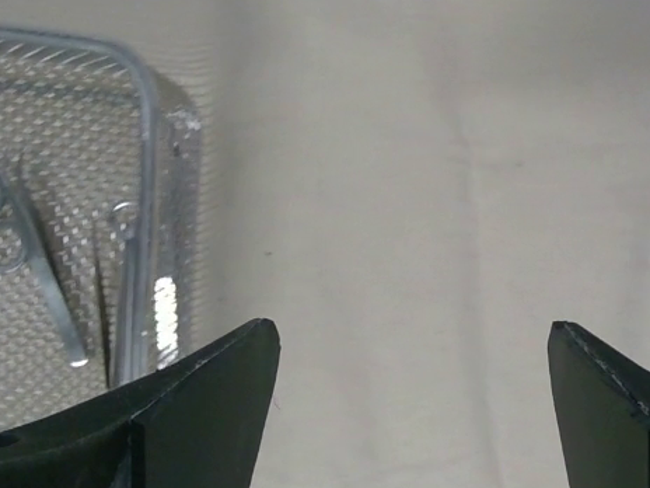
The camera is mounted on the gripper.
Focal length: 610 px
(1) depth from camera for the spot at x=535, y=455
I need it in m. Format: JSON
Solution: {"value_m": 0.317}
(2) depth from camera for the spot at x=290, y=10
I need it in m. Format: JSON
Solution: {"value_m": 0.318}
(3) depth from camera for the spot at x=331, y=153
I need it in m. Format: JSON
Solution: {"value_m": 0.321}
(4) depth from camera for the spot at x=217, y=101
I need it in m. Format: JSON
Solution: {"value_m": 0.330}
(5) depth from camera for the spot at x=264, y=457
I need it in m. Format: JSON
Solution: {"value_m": 0.347}
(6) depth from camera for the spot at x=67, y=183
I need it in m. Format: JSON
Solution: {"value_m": 0.351}
